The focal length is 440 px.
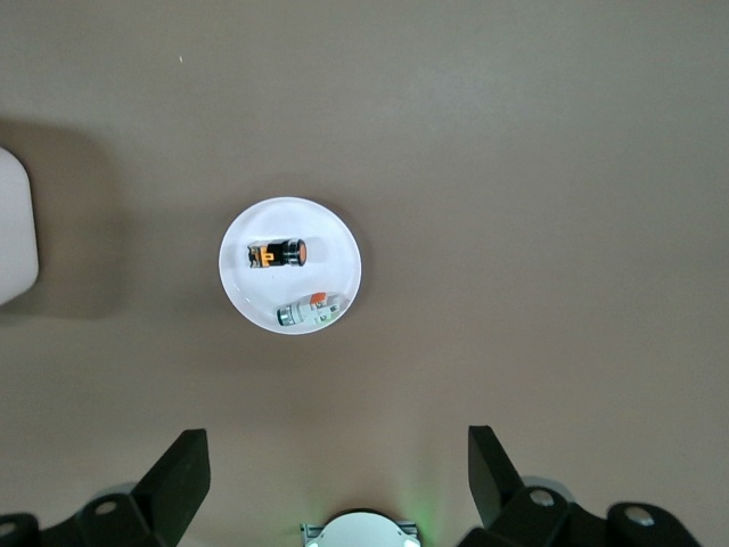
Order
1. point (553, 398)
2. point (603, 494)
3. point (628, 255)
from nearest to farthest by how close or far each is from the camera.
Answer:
point (628, 255)
point (553, 398)
point (603, 494)

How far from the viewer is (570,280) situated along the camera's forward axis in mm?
592

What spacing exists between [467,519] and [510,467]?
0.690 m

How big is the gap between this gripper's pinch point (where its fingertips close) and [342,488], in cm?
59.4

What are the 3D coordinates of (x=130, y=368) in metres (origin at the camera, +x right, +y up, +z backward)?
(-0.341, -0.135, -0.632)

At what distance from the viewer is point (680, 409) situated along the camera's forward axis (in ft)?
2.123

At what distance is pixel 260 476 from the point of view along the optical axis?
0.685 meters

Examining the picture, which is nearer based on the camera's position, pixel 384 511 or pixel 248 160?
pixel 248 160

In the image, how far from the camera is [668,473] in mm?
679

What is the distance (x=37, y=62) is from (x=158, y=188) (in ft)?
0.636

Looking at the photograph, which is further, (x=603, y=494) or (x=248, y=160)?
(x=603, y=494)

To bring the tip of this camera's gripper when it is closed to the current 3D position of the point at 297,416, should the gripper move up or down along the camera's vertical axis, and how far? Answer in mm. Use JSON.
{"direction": "down", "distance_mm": 150}

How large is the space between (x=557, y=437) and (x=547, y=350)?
0.486 feet

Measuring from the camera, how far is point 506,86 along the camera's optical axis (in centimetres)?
52.4

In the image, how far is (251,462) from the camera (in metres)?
0.677

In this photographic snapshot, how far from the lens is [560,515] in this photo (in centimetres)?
9.8

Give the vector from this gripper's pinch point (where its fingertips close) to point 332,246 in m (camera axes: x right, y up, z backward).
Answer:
(-0.035, 0.097, -0.412)

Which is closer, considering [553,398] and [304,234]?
[304,234]

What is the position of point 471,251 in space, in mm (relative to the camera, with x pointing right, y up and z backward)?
(137, 32, -581)

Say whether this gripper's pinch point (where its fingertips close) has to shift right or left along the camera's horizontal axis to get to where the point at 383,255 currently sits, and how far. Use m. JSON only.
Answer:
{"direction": "right", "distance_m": 0.032}

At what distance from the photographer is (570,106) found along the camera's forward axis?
0.530 m

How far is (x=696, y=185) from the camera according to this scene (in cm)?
55.5

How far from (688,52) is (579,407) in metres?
0.479

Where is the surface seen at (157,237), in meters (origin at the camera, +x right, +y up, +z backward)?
(-0.276, 0.050, -0.579)

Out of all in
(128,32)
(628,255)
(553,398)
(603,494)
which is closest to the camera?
(128,32)

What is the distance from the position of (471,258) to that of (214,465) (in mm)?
499

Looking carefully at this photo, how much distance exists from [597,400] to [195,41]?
0.720 meters
